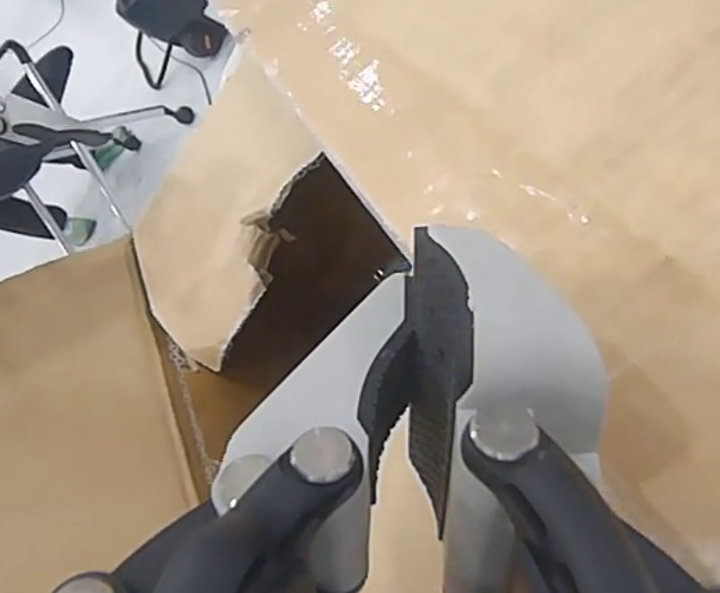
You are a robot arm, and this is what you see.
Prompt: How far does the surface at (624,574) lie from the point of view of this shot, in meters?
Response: 0.068

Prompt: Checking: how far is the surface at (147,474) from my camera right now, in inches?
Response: 9.5

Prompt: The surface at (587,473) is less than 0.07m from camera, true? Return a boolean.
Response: false

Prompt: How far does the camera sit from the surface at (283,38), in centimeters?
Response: 24.4

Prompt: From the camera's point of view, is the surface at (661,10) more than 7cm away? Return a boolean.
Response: true

